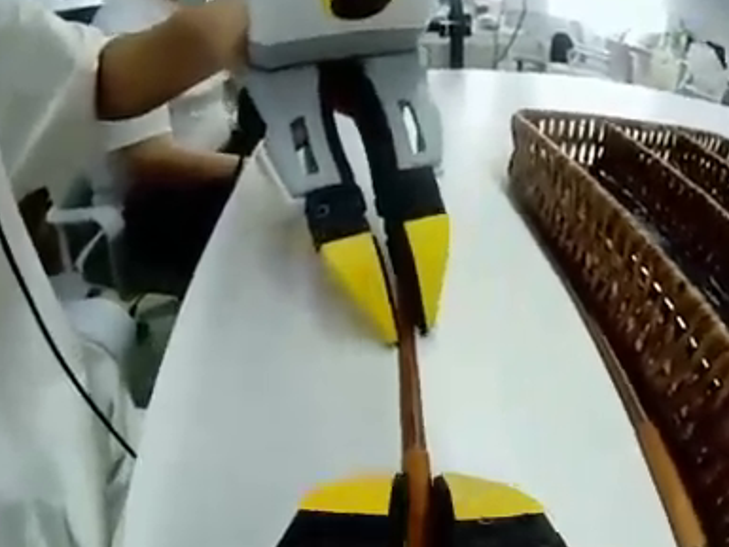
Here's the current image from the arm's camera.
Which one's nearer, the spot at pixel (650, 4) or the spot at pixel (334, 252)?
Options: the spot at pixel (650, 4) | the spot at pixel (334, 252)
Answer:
the spot at pixel (334, 252)
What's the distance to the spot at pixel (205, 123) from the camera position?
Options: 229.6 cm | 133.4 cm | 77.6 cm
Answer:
77.6 cm
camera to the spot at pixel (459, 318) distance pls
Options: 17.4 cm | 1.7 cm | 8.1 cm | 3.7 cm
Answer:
17.4 cm
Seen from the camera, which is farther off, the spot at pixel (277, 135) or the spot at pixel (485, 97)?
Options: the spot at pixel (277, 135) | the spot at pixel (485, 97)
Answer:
the spot at pixel (485, 97)
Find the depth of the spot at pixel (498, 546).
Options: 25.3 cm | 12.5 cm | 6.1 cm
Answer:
6.1 cm
